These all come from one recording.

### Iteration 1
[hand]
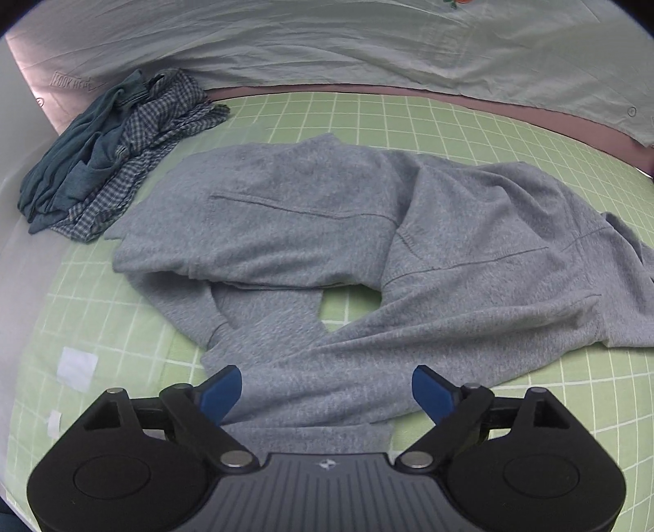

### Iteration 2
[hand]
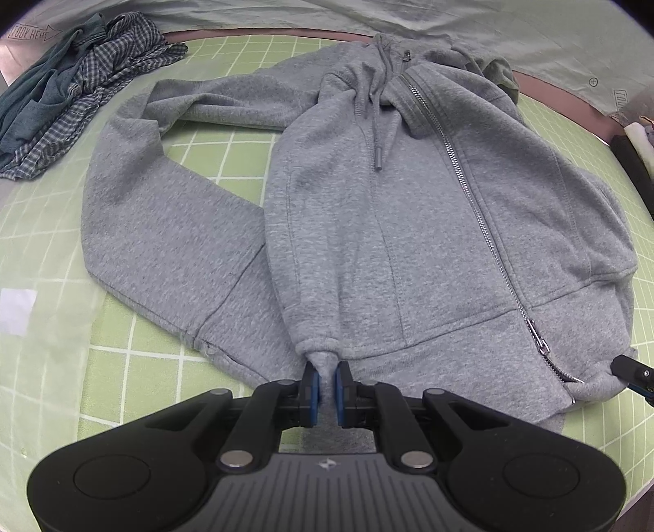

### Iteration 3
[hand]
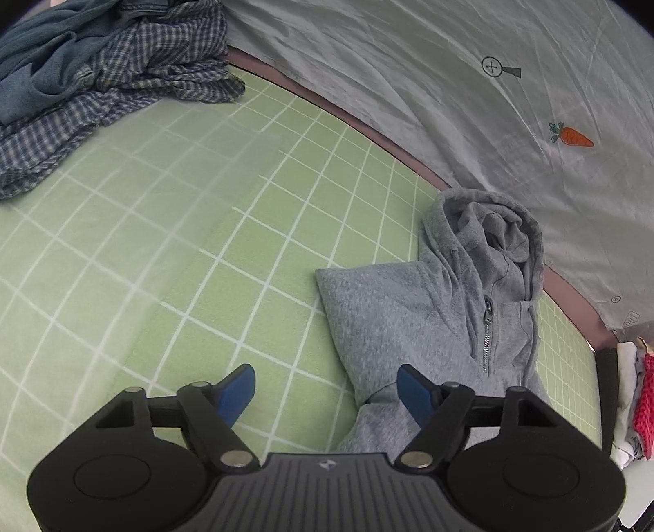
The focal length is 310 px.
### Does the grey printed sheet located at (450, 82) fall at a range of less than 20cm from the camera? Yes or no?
no

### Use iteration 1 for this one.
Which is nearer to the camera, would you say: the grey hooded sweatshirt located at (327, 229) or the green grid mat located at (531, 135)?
I'd say the grey hooded sweatshirt.

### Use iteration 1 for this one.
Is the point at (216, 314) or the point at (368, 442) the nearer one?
the point at (368, 442)

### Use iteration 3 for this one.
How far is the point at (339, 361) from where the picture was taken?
21.1cm or so.

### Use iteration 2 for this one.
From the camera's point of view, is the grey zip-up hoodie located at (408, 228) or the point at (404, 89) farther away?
The more distant is the point at (404, 89).

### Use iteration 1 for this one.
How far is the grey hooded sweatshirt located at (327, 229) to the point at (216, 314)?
It's about 11.2cm.

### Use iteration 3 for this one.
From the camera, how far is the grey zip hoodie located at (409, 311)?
I'd estimate 22.6cm.

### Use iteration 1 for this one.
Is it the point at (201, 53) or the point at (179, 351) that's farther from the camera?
The point at (201, 53) is the farther one.

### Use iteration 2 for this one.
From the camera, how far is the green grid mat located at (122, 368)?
That's 15.1cm.

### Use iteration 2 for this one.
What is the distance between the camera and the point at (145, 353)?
The depth is 15.7cm.

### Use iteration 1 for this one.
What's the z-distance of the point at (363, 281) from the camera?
That's 22.2cm.

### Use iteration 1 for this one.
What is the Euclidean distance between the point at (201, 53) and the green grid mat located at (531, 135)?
Around 58.2cm.

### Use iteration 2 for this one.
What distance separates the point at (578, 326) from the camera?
18.0cm, roughly.

